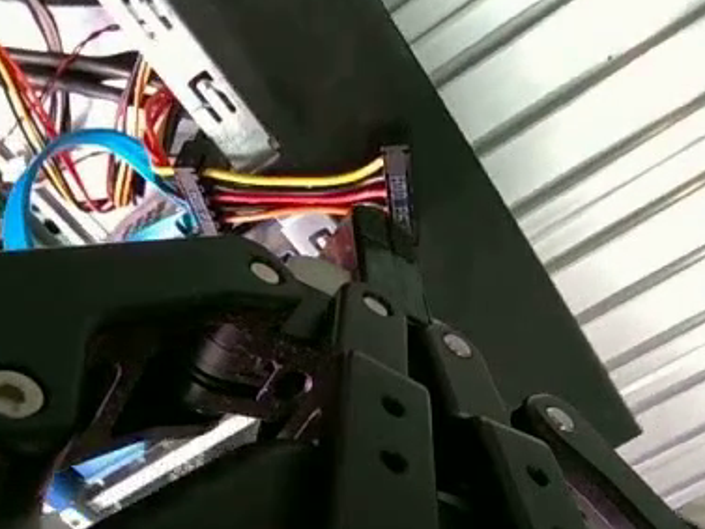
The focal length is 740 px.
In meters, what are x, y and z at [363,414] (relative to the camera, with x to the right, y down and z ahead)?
(0.001, 0.018, 0.089)

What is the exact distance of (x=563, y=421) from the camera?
12.4 cm

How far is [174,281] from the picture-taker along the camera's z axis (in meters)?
0.10

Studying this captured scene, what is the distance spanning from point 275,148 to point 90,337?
0.10m

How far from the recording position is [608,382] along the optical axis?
20.8cm

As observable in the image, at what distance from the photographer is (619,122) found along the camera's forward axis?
358mm

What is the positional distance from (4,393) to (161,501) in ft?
0.06

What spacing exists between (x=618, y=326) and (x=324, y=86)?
302 millimetres

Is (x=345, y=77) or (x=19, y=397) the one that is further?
(x=345, y=77)

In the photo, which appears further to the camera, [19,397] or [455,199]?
[455,199]

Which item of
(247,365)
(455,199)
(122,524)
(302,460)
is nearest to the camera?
(122,524)

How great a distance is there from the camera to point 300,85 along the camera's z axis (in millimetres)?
163

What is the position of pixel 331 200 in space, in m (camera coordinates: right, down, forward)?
(-0.005, -0.014, 0.170)

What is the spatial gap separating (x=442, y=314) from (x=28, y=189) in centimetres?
10.7

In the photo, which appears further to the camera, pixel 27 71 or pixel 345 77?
pixel 27 71

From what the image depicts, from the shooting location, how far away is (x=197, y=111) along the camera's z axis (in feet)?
0.55

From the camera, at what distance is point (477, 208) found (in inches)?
7.08

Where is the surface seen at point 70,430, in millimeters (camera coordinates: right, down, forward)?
(-28, 16, 70)

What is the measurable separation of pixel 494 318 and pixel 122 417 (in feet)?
0.38

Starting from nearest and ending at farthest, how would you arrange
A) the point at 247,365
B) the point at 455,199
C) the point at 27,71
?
the point at 247,365 < the point at 455,199 < the point at 27,71

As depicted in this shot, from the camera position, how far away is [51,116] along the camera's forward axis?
0.27 metres

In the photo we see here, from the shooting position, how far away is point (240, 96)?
16.6cm

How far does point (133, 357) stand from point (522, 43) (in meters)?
0.28
